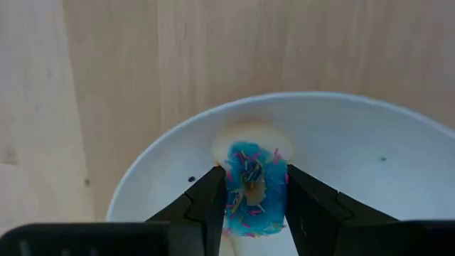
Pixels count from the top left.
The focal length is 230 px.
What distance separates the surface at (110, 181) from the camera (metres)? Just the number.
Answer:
0.135
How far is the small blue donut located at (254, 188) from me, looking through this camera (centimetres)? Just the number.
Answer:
9.4
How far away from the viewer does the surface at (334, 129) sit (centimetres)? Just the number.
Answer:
10.1
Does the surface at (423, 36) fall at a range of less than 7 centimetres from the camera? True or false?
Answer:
False.
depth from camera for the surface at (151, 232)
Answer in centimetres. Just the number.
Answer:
3.5
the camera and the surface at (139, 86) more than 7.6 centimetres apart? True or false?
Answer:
True.
